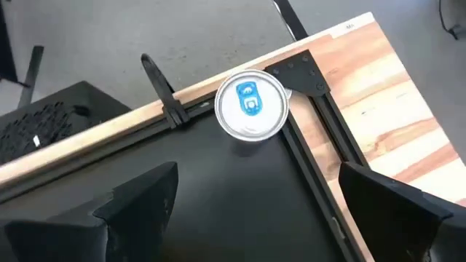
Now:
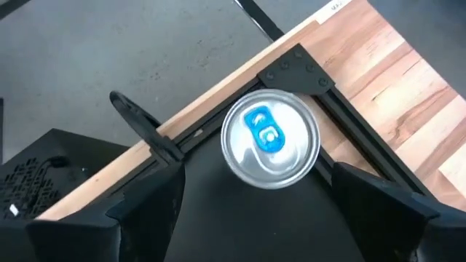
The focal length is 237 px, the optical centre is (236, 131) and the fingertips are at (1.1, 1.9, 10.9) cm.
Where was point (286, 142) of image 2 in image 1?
[262, 110]
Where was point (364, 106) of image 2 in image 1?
[352, 117]
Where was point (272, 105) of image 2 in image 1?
[260, 83]
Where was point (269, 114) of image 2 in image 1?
[256, 88]
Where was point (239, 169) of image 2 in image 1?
[224, 123]
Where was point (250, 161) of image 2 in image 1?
[233, 118]
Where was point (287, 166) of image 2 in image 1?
[260, 128]
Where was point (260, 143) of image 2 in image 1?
[243, 107]
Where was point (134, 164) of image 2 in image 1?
[147, 116]
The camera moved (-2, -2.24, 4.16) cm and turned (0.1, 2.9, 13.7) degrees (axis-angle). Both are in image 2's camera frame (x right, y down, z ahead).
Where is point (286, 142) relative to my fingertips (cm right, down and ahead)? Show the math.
In image 1: (262, 110)
Lens distortion: small
Corrected for the turn = (262, 110) rotated by (-0.1, -2.9, -13.7) degrees = (244, 106)
Disparity in x = 244 - 286 = -42 px
Pixels from centre = 244 - 236 = 8 px
Depth = (focal length × move right - pixels from centre × move ahead) / disparity = (237 × (-2) - 8 × 4.16) / (-42) = (-474 - 33.28) / (-42) = -507.28 / (-42) = 12.1 cm
Right of the camera = (x - centre x) × depth / focal length = (286 - 236) × 12.1 / 237 = 2.6 cm
Down from the camera = (y - centre y) × depth / focal length = (142 - 131) × 12.1 / 237 = 0.6 cm
Offset = (right, down, depth) - fingertips = (2.6, 0.6, 12.1) - (1.1, 1.9, 10.9) = (1.5, -1.3, 1.2) cm
Is that point where the fingertips would close? no
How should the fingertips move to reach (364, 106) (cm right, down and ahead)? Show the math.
In image 1: (352, 117)
Lens distortion: small
Corrected for the turn = (352, 117) rotated by (-0.1, -2.9, -13.7) degrees = (331, 93)
Disparity in x = 331 - 364 = -33 px
Pixels from centre = 331 - 236 = 95 px
Depth = (focal length × move right - pixels from centre × move ahead) / disparity = (237 × (-2) - 95 × 4.16) / (-33) = (-474 - 395.2) / (-33) = -869.2 / (-33) = 26.3 cm
Right of the camera ≈ 14.4 cm
Down from the camera ≈ -2.8 cm
Offset = (right, down, depth) - fingertips = (14.4, -2.8, 26.3) - (1.1, 1.9, 10.9) = (13.3, -4.7, 15.4) cm
Is that point where the fingertips would close? no
